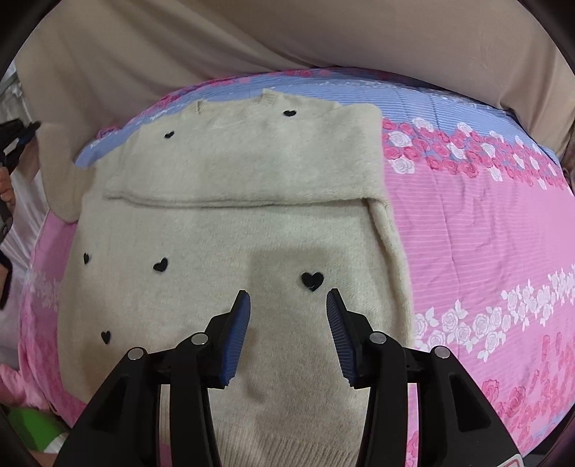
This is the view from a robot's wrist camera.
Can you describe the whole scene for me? Greyish-green cloth, which looks like clothing, is laid out over a pink and blue flower-patterned sheet. Small dark shapes are scattered across parts of the cloth. Two dark gripper fingers come in from the bottom, and plain pale fabric is visible along the top.
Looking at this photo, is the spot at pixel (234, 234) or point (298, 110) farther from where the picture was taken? Point (298, 110)
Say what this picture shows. A gripper's two fingers are held above greyish-green fabric spread out on a flowery sheet.
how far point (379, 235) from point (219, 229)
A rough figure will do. About 17 centimetres
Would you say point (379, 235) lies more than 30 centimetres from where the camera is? Nope
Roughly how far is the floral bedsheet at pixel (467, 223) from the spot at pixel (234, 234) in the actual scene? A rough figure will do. About 28 centimetres
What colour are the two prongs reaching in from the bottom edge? Black
